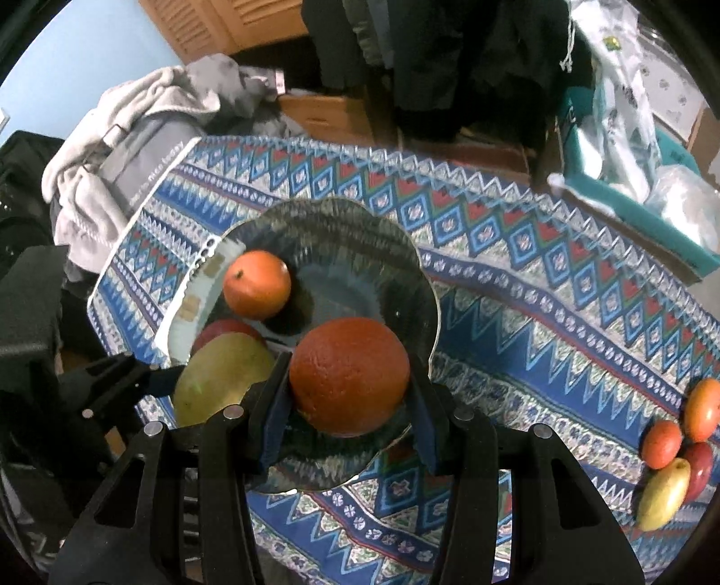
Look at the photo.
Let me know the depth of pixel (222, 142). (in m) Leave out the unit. 0.375
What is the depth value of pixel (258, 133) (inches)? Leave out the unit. 27.0
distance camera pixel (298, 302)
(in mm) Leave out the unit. 253
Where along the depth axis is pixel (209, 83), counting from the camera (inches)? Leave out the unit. 18.2
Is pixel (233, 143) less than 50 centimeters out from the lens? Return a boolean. True
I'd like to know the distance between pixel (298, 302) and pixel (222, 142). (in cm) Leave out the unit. 32.4
